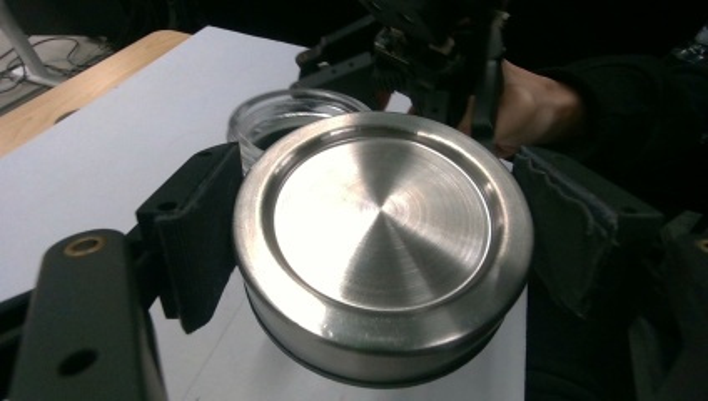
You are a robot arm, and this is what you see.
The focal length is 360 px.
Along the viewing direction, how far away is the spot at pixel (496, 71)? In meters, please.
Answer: 0.157 m
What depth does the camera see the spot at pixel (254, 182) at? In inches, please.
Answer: 3.7 in
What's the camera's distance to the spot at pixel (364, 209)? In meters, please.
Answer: 0.094 m
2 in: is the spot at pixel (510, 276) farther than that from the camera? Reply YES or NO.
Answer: YES
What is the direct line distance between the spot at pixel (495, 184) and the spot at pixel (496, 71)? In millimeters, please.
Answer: 85 mm
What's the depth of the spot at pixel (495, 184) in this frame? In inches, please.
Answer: 3.8 in
